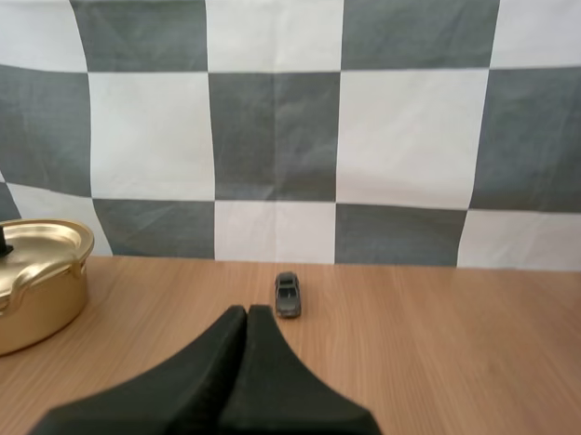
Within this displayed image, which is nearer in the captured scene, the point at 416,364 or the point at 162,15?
the point at 416,364

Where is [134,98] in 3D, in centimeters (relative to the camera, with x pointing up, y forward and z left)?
(14.8, 44.6, 19.3)

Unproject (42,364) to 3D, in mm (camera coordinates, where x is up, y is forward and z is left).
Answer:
(-130, 312, 218)

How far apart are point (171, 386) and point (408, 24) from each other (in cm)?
42.9

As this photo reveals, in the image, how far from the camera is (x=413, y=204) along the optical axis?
1.447 feet

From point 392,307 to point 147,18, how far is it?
0.432 metres

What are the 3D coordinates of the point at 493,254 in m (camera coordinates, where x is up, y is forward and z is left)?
(-0.046, 0.452, -0.255)

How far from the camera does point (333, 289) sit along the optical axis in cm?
41.9

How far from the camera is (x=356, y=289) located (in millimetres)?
419

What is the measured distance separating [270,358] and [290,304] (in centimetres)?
29.3

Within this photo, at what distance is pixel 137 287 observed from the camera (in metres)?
0.420

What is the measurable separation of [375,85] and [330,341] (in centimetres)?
28.4

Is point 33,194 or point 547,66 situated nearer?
point 547,66

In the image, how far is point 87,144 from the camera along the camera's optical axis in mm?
462

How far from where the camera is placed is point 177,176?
1.529 feet

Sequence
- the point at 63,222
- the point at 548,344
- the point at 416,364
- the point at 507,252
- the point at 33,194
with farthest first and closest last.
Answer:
the point at 33,194
the point at 507,252
the point at 63,222
the point at 548,344
the point at 416,364

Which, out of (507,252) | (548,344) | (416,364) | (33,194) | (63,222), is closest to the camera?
(416,364)

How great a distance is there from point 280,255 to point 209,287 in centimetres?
10.3

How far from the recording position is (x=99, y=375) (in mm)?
302

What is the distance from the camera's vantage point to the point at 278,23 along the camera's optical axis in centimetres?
40.8

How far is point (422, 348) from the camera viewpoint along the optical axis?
33.3cm

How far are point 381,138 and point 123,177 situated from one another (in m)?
0.329

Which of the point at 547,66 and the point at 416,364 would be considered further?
the point at 547,66
